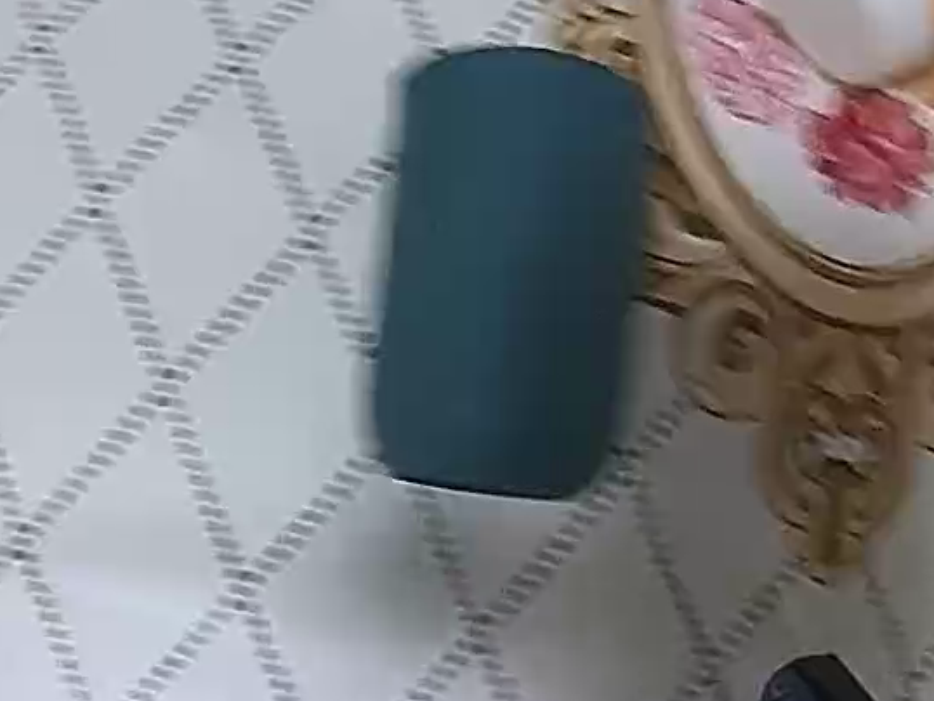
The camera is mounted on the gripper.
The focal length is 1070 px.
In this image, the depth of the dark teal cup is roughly 24.5 cm.
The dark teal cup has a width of 6.2 cm.
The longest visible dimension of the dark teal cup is 10.8 cm.
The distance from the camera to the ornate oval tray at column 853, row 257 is 30.1 cm.
